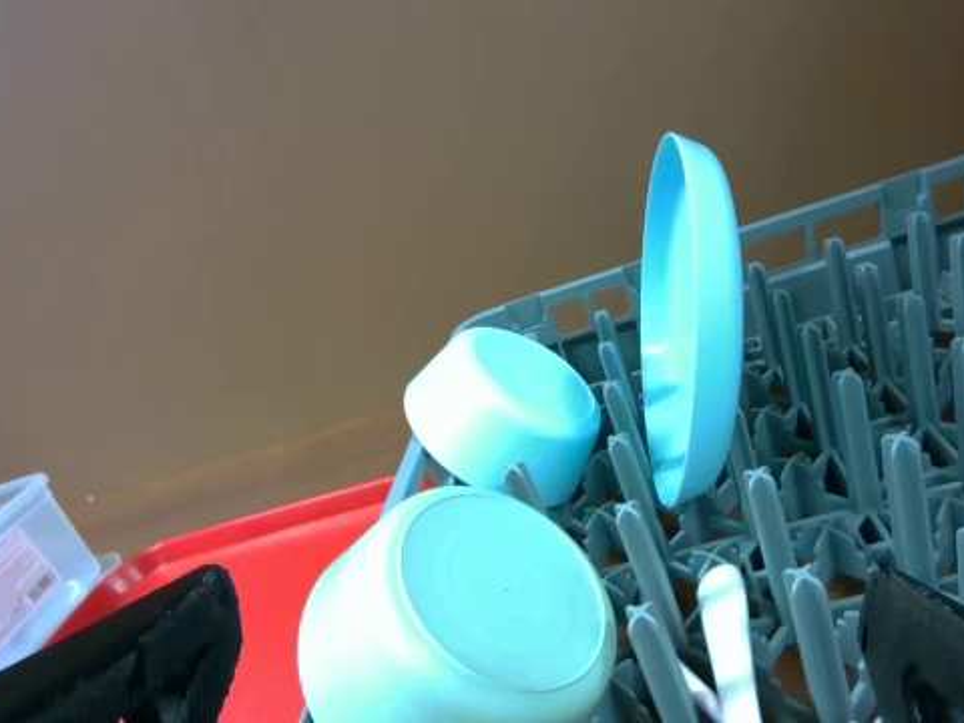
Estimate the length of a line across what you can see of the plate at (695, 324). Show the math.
Real size ≈ 15.4 cm
Edge pixels: (692, 141), (692, 497)
Size in pixels = 497 - 141 = 356 px
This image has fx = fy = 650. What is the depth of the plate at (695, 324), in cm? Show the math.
Distance from the camera = focal length * real size / size in pixels = 650 * 15.4 / 356 = 28.1 cm
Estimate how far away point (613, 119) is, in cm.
54.5
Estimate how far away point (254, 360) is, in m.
0.653
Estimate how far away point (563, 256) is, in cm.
59.7
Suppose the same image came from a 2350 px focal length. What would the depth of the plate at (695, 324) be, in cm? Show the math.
Distance from the camera = focal length * real size / size in pixels = 2350 * 15.4 / 356 = 101.7 cm
